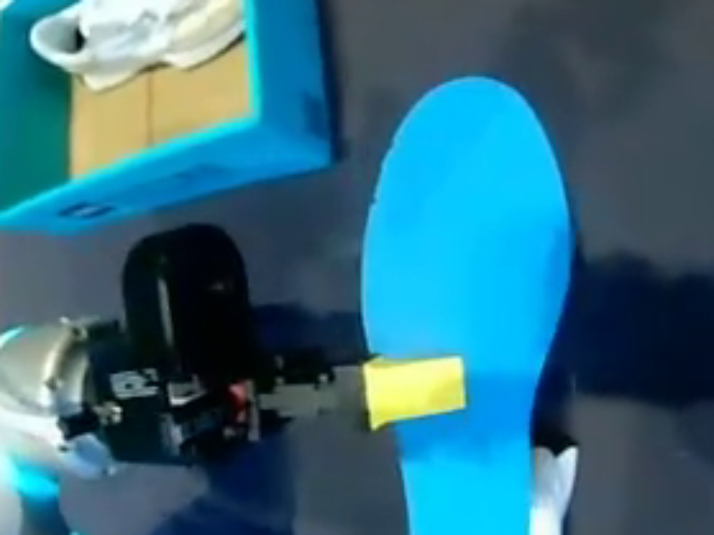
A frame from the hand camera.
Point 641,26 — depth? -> 41.1 cm
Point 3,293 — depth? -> 68.1 cm
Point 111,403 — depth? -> 23.6 cm
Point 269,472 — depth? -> 51.5 cm
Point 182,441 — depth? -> 18.8 cm
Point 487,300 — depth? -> 21.6 cm
